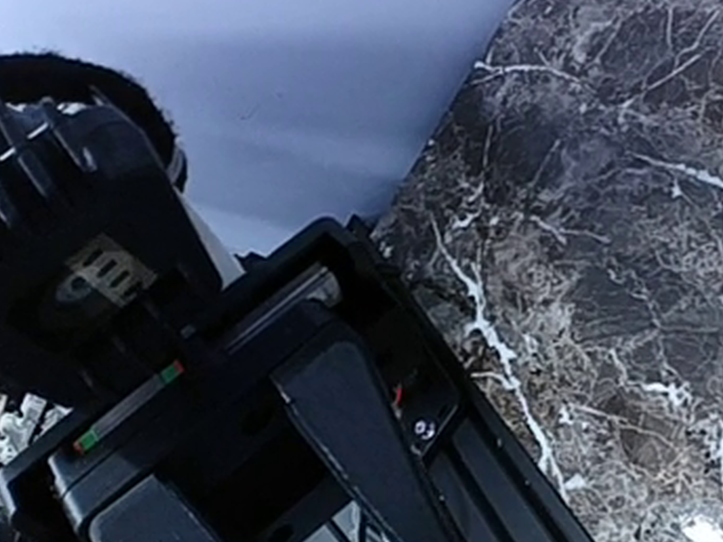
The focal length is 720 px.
Say the depth of point (236, 353). Use centimetres.
Answer: 15.0
Which is nearer in depth, point (335, 15) or point (692, 1)?
Answer: point (692, 1)
At what distance from the camera does point (49, 24) appear in centimetres?
Answer: 56.3
Quick one: depth of point (38, 307) in centimetres?
Answer: 8.5
